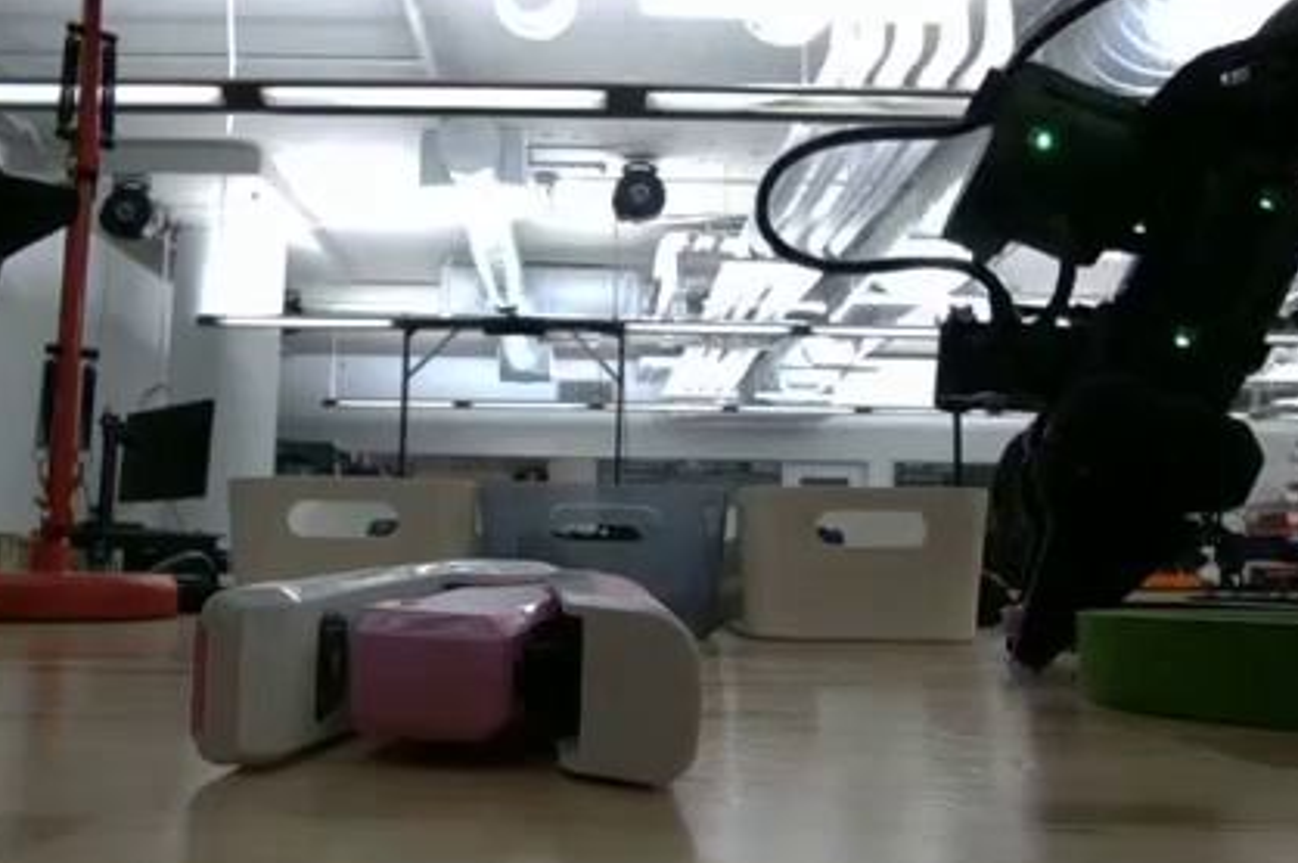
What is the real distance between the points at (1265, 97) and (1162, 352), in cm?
9.8
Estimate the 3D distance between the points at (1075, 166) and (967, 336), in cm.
7.7
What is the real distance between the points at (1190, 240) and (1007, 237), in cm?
6.5
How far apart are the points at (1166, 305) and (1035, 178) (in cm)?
6.9
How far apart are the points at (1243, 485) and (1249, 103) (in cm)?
15.6
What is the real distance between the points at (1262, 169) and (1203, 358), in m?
0.075
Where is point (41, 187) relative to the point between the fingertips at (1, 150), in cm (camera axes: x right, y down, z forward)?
-0.6, 0.2, 3.8
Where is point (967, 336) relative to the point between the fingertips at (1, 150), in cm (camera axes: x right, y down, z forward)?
35.4, 6.0, 4.1
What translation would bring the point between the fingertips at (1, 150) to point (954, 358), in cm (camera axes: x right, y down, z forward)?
35.2, 6.7, 4.9
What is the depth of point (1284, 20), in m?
0.382
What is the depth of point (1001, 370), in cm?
39.5
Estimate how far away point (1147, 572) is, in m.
0.364
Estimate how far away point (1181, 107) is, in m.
0.383
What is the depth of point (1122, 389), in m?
0.332
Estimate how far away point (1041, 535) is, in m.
0.447
